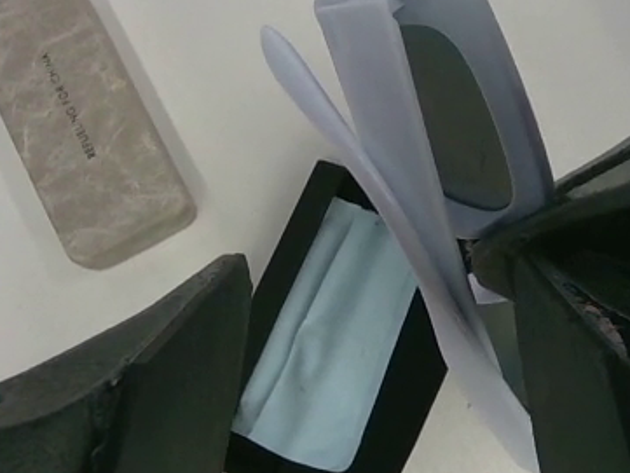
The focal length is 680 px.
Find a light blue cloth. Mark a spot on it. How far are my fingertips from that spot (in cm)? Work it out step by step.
Where the fingertips would meet: pixel (378, 268), depth ≈ 14.9 cm
Light blue cloth: pixel (306, 404), depth ≈ 34.9 cm
Ahead = object depth - fingertip depth = 34.9 - 14.9 = 20.0 cm
Right of the fingertips ≈ -4.0 cm
Down from the fingertips ≈ 9.6 cm
Total distance = √(ahead² + right² + down²) = √(20.0² + (-4.0)² + 9.6²) = 22.5 cm
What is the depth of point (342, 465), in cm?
34.3
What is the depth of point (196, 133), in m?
0.393
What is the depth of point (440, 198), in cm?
13.8
